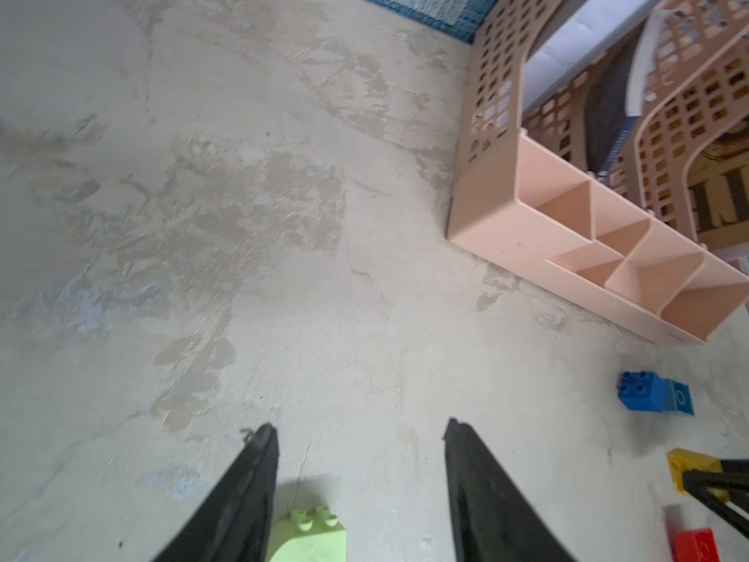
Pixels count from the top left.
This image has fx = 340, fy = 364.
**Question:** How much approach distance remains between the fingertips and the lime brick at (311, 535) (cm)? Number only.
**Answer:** 4.2

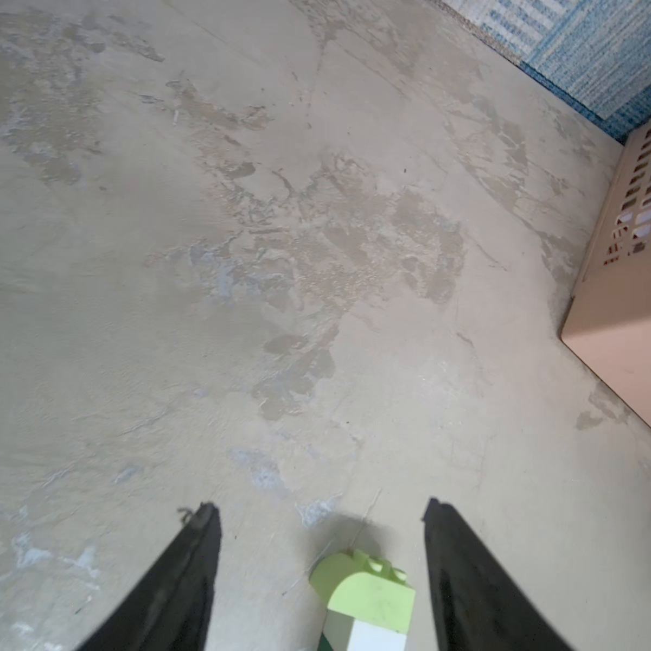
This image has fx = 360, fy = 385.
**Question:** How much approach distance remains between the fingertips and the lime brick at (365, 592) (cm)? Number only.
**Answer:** 4.3

